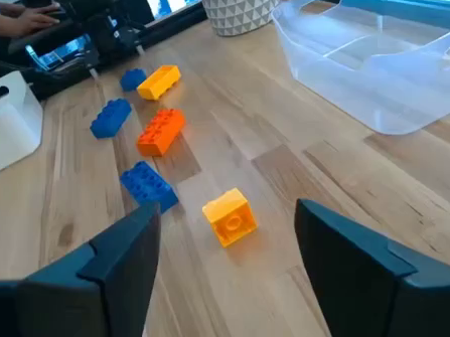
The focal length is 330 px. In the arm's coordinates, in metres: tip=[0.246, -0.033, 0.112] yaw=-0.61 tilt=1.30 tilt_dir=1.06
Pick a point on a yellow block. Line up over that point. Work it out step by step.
Yellow block: pixel (231, 216)
Going straight down, the gripper lands: below the picture
Offset right in the picture ≈ -0.024 m
Offset up in the picture ≈ 0.090 m
Picture right, in the arm's axes = (cos(yaw), sin(yaw)) = (cos(-0.61), sin(-0.61)) = (0.820, -0.573)
Picture up, in the arm's axes = (-sin(yaw), cos(yaw)) = (0.573, 0.820)
Move = offset right * picture right + offset up * picture up = -0.024 * (0.820, -0.573) + 0.090 * (0.573, 0.820) = (0.032, 0.088) m
Goal = tip + move = (0.246, -0.033) + (0.032, 0.088) = (0.278, 0.055) m
Distance to move = sqrt(0.032^2 + 0.088^2) = 0.094 m
Lined up already (within 0.02 m)? 0.094 >= 0.02, so no
